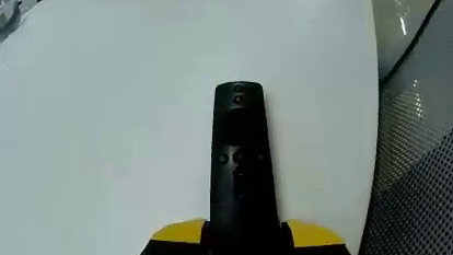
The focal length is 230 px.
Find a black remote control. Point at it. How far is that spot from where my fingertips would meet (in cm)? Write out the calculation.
Where the fingertips would meet: at (244, 194), depth ≈ 12.4 cm
Black remote control: at (247, 251), depth ≈ 9.1 cm
Ahead = object depth − fingertip depth = 9.1 − 12.4 = -3.3 cm
Right of the fingertips ≈ 0.2 cm
Down from the fingertips ≈ 1.6 cm
Total distance = √(ahead² + right² + down²) = √((-3.3)² + 0.2² + 1.6²) = 3.7 cm
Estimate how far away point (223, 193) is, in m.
0.111
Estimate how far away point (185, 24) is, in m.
0.274
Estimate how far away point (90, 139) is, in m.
0.163
